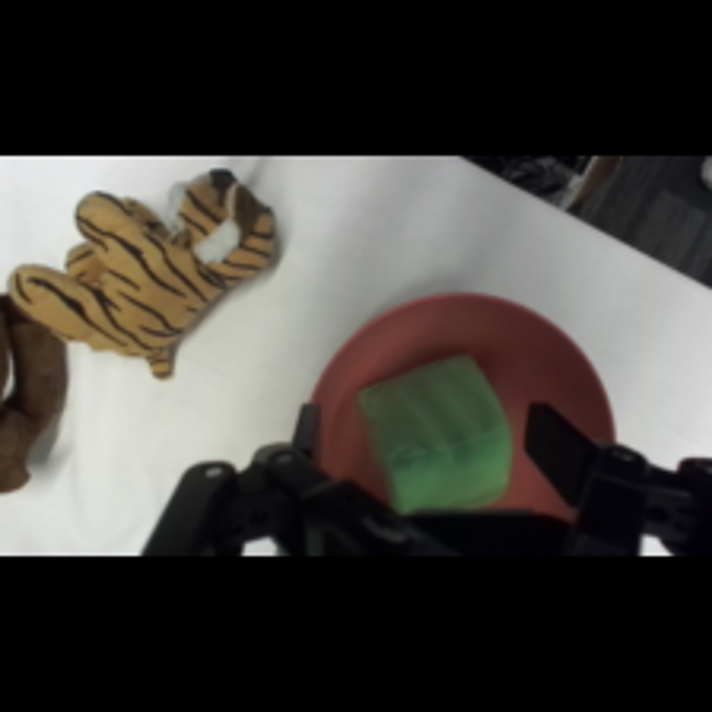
Measured from the camera, the striped tiger toy at (150, 271) is 20.5 centimetres away.
The distance from the camera to the pink bowl at (548, 341) is 22.1 centimetres.
Between the surface at (205, 475) and the surface at (170, 325), the greater distance from the camera belongs to the surface at (170, 325).
Comparing how far the surface at (96, 325) and the surface at (684, 481) are from the camera, the nearer is the surface at (684, 481).
The depth at the surface at (42, 456) is 26.5 centimetres.
